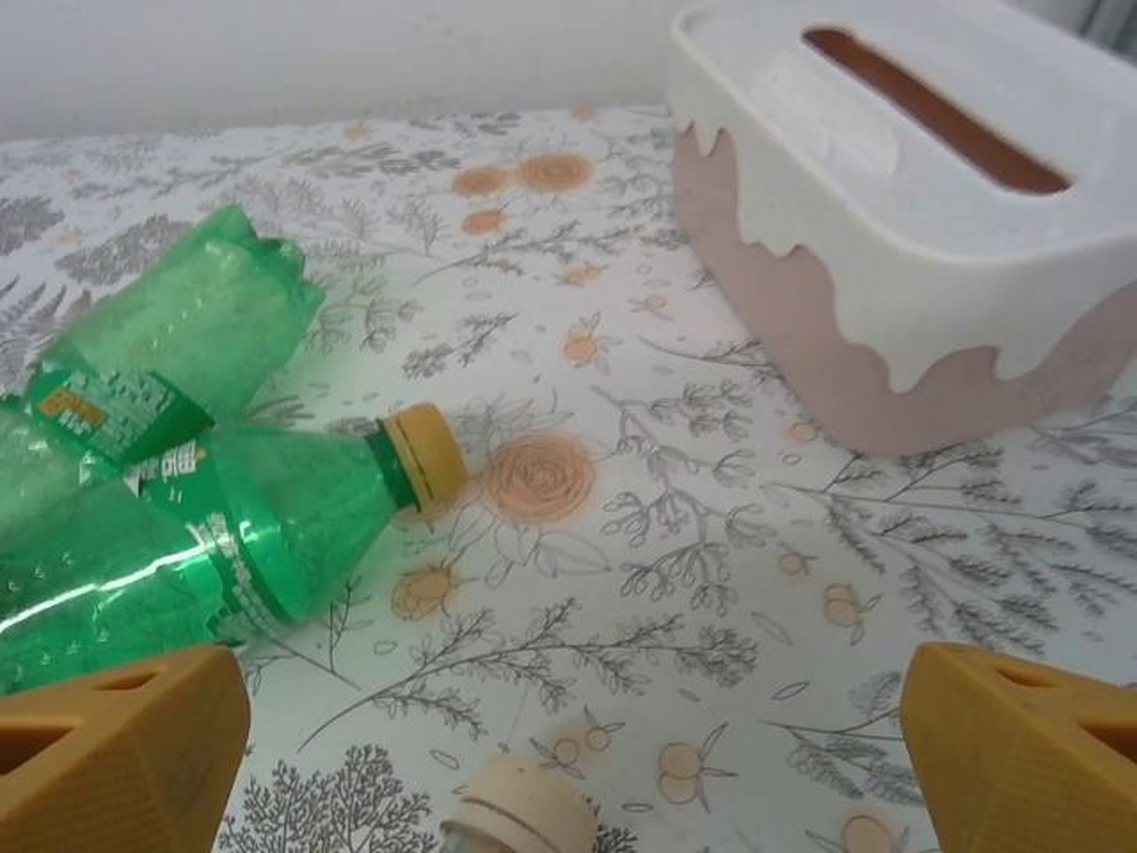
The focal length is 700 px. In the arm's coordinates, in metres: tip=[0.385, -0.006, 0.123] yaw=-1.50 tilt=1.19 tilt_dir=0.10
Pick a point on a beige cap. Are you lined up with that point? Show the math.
Beige cap: pixel (516, 809)
Spot straight below the gripper: (603, 827)
Gap right in the image ≈ -0.019 m
Gap up in the image ≈ 0.002 m
Image right, in the arm's axes = (cos(yaw), sin(yaw)) = (cos(-1.50), sin(-1.50)) = (0.071, -0.997)
Image up, in the arm's axes = (-sin(yaw), cos(yaw)) = (0.997, 0.071)
Move = gap right × image right + gap up × image up = -0.019 × (0.071, -0.997) + 0.002 × (0.997, 0.071) = (0.001, 0.019) m
Target = tip + move = (0.385, -0.006) + (0.001, 0.019) = (0.386, 0.013) m
Distance to move = √(0.001² + 0.019²) = 0.019 m
Lined up (within 0.02 m)? 0.019 < 0.02, so yes
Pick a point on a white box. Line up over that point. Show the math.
White box: pixel (906, 267)
Spot straight below the gripper: (603, 827)
Gap right in the image ≈ 0.085 m
Gap up in the image ≈ 0.112 m
Image right, in the arm's axes = (cos(yaw), sin(yaw)) = (cos(-1.50), sin(-1.50)) = (0.071, -0.997)
Image up, in the arm's axes = (-sin(yaw), cos(yaw)) = (0.997, 0.071)
Move = gap right × image right + gap up × image up = 0.085 × (0.071, -0.997) + 0.112 × (0.997, 0.071) = (0.118, -0.077) m
Target = tip + move = (0.385, -0.006) + (0.118, -0.077) = (0.503, -0.083) m
Distance to move = √(0.118² + (-0.077)²) = 0.141 m
Lined up before the move (within 0.02 m)? 0.141 ≥ 0.02, so no
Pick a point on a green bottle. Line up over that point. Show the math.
Green bottle: pixel (196, 551)
Spot straight below the gripper: (603, 827)
Gap right in the image ≈ -0.099 m
Gap up in the image ≈ 0.057 m
Image right, in the arm's axes = (cos(yaw), sin(yaw)) = (cos(-1.50), sin(-1.50)) = (0.071, -0.997)
Image up, in the arm's axes = (-sin(yaw), cos(yaw)) = (0.997, 0.071)
Move = gap right × image right + gap up × image up = -0.099 × (0.071, -0.997) + 0.057 × (0.997, 0.071) = (0.050, 0.103) m
Target = tip + move = (0.385, -0.006) + (0.050, 0.103) = (0.435, 0.097) m
Distance to move = √(0.050² + 0.103²) = 0.114 m
Lined up before the move (within 0.02 m)? 0.114 ≥ 0.02, so no
